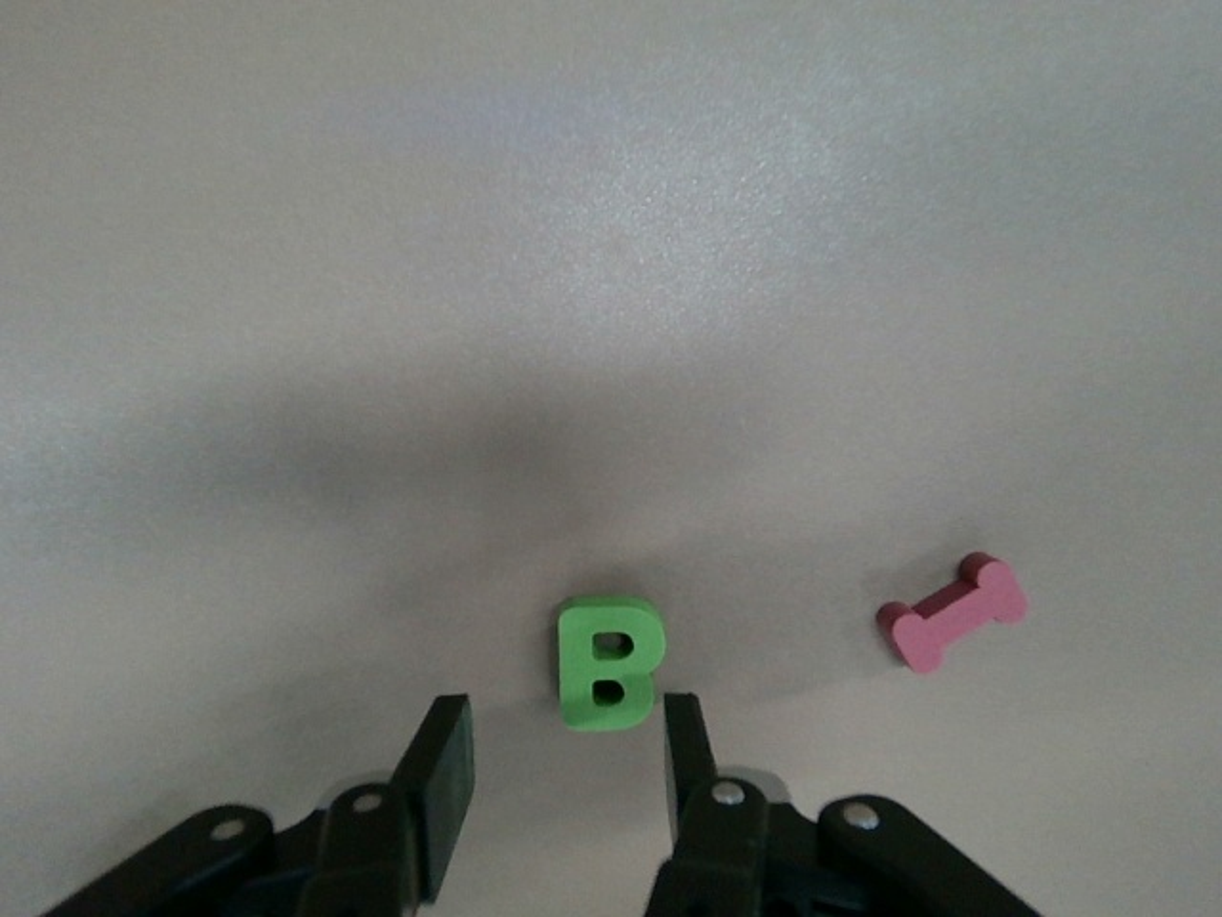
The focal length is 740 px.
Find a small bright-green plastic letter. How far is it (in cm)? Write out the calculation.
Pixel: (613, 639)
Endpoints: (611, 597), (611, 728)
Size in pixels = 728 - 597 = 131 px
Actual size ≈ 3.2 cm
Depth = focal length × actual size / size in pixels = 740 × 3.2 / 131 = 18.1 cm
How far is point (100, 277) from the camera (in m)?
0.155
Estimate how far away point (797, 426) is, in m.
0.170
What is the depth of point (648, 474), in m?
0.170
